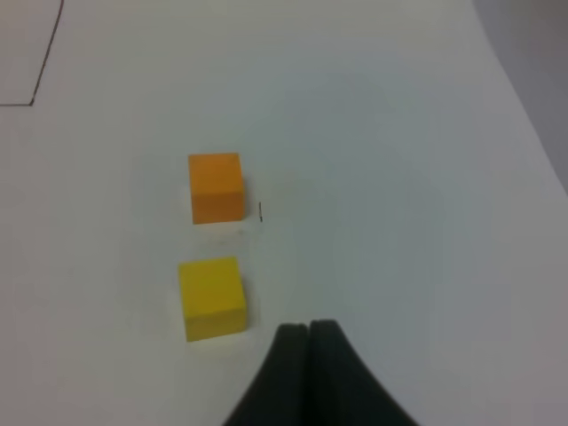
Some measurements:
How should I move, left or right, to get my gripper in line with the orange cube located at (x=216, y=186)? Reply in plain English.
Left for the orange cube located at (x=216, y=186).
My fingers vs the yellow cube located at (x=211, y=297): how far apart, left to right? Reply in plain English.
Something like 4.5 centimetres left.
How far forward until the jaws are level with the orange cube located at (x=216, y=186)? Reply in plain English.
29.4 centimetres.
